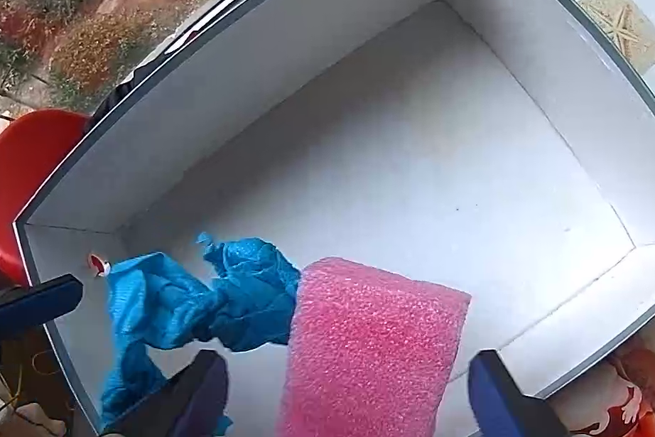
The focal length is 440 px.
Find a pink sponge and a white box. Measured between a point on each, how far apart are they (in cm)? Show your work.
Pink sponge: at (376, 339), depth ≈ 11.7 cm
White box: at (411, 104), depth ≈ 25.0 cm
Offset in the image plane ≈ 11.3 cm
Depth offset = 25.0 − 11.7 = 13.3 cm
Straight-line distance = √(offset in the image plane² + depth offset²) = √(11.3² + 13.3²) = 17.5 cm
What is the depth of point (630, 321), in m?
0.136
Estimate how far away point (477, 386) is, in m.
0.106
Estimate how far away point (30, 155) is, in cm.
42.7
